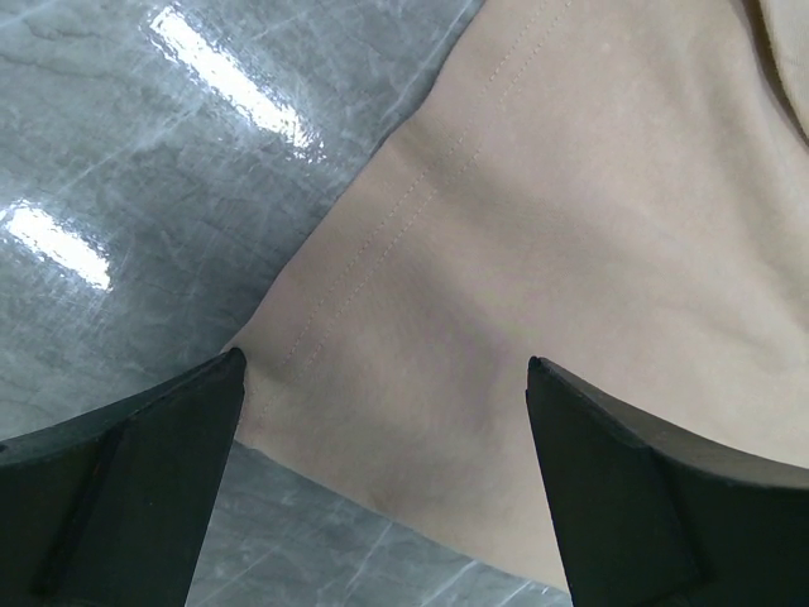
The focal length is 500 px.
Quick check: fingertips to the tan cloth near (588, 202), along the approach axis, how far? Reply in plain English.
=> Around 6.1 cm forward.
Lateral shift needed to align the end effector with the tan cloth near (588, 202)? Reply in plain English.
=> Maybe 7.2 cm to the right.
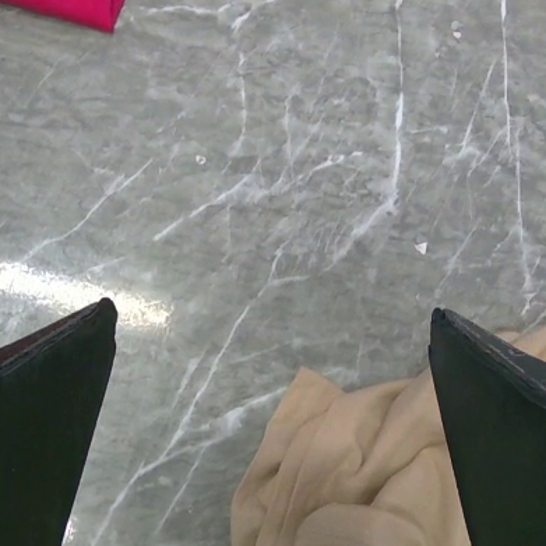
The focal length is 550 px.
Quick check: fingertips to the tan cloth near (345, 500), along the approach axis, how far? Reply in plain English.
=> Around 1.5 cm forward.
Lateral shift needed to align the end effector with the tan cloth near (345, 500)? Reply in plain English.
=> Maybe 3.8 cm to the right.
